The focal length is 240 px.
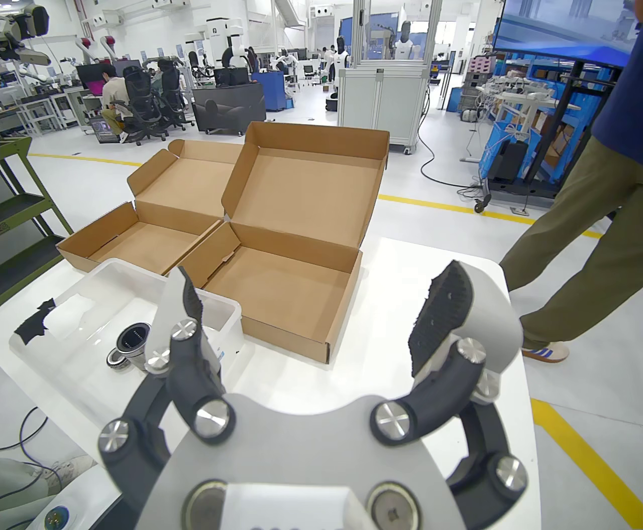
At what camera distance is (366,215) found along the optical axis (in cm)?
47.9

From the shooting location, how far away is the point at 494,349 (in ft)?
0.24

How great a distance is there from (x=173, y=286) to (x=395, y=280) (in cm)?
45.0

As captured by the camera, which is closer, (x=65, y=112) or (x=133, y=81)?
(x=133, y=81)

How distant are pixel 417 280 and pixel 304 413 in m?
0.32

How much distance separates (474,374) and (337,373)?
13.07 inches

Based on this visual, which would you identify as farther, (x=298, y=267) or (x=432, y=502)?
(x=298, y=267)

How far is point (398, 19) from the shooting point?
255.1 centimetres

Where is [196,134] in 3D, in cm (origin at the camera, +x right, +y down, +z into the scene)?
(-170.9, -171.7, 338.5)

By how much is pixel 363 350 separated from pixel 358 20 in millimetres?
3022

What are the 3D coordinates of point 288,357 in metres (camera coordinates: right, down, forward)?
(-0.043, 0.169, 0.386)

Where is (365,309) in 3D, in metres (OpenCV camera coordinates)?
(0.094, 0.105, 0.442)

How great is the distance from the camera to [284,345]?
38.5 centimetres

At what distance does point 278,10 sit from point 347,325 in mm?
6341

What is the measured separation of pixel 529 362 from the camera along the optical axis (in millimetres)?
921

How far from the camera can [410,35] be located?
255.3cm

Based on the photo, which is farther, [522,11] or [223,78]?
[223,78]

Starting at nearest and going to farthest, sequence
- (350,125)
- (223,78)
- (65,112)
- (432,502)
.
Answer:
1. (432,502)
2. (350,125)
3. (223,78)
4. (65,112)

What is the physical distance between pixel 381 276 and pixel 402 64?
273.3cm

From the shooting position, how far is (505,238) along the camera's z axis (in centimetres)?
154.9

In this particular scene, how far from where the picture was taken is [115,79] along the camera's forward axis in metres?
2.83

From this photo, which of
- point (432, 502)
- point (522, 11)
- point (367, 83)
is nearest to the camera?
point (432, 502)

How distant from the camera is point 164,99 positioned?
314.2cm
